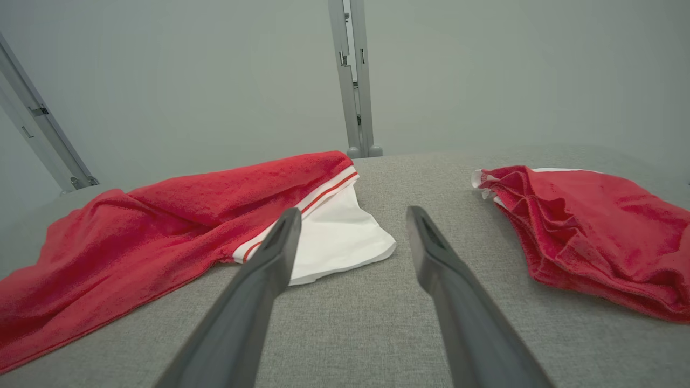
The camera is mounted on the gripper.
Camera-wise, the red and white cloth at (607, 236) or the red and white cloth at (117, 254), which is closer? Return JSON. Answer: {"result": "red and white cloth at (607, 236)"}
